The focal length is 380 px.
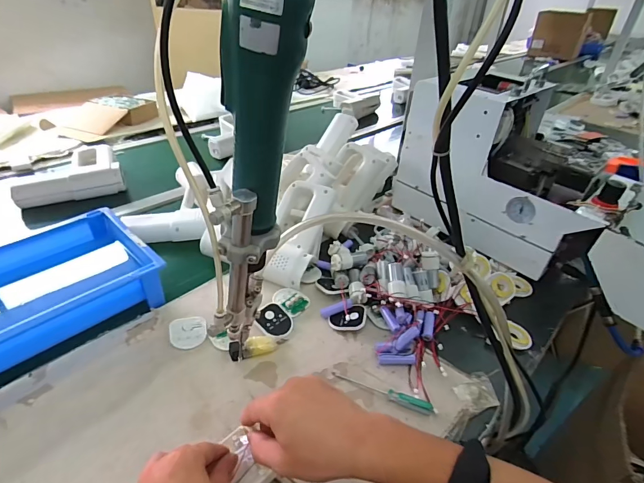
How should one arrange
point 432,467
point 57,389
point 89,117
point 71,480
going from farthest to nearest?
point 89,117
point 57,389
point 71,480
point 432,467

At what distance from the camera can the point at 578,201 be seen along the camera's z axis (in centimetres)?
61.4

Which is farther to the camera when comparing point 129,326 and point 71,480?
point 129,326

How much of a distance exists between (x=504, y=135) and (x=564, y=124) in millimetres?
1197

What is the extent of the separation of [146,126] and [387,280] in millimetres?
1040

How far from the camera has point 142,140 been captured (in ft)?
3.807

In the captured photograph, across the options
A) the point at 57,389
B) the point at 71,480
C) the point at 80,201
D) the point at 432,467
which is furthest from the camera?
the point at 80,201

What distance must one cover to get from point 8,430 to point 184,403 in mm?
185

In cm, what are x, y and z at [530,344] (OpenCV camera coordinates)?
(30.7, 15.2, 55.4)

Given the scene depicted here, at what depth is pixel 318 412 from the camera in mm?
313

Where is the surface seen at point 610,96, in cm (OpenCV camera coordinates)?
(173.9, -87.4, 226.9)

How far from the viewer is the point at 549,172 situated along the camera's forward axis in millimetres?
703

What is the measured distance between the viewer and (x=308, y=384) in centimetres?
34.1

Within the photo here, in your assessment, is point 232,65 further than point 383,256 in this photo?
No

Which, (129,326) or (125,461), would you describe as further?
(129,326)

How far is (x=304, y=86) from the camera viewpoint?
1.839 m

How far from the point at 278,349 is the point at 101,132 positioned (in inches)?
41.03

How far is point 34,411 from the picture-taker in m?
0.436

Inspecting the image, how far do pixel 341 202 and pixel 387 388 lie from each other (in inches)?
14.76

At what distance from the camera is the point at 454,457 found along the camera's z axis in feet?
0.969

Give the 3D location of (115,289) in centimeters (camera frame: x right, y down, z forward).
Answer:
(-29.3, 6.7, 53.4)

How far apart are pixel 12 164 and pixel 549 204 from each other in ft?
3.999

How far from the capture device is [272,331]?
0.553 m
